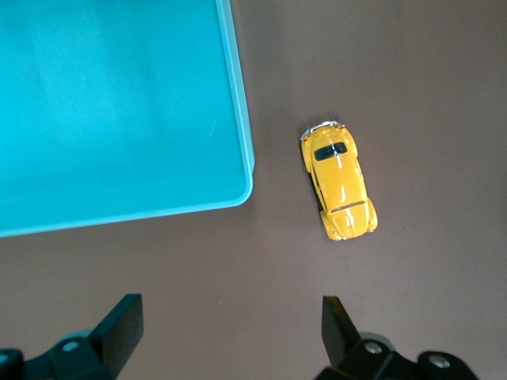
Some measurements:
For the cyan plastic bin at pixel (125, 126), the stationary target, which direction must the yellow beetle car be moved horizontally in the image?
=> Left.
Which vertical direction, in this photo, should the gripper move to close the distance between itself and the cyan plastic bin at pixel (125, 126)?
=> Up.
